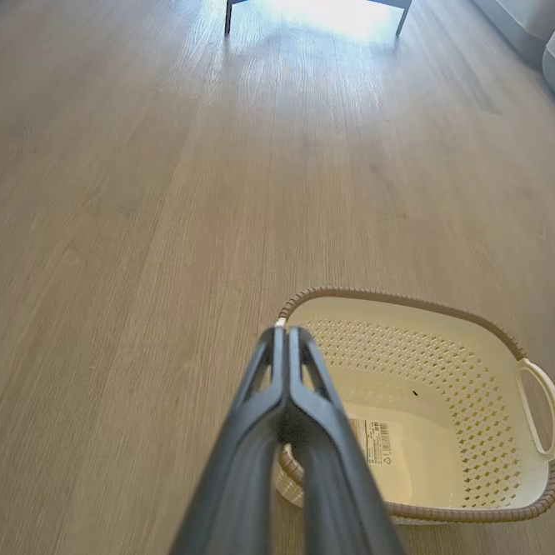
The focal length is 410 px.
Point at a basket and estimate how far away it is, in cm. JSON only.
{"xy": [430, 367], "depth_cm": 56.4}
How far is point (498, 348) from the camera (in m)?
0.497
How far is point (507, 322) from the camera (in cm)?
72.4
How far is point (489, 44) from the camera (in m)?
1.736
